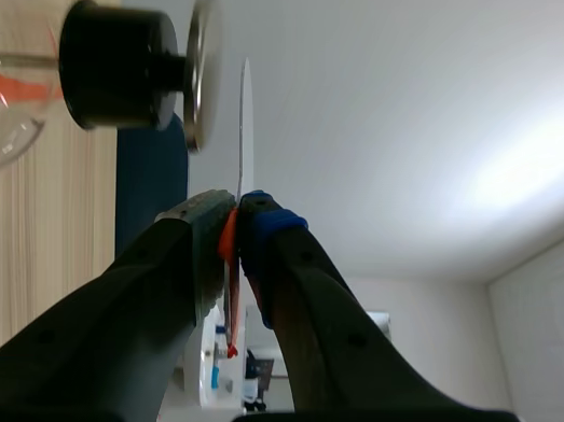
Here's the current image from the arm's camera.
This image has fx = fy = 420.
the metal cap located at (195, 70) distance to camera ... 10 cm
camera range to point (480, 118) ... 138 cm
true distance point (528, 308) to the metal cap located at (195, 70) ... 274 cm
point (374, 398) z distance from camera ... 6 cm
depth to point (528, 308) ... 238 cm
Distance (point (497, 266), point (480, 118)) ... 143 cm
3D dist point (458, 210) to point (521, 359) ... 112 cm
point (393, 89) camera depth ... 128 cm
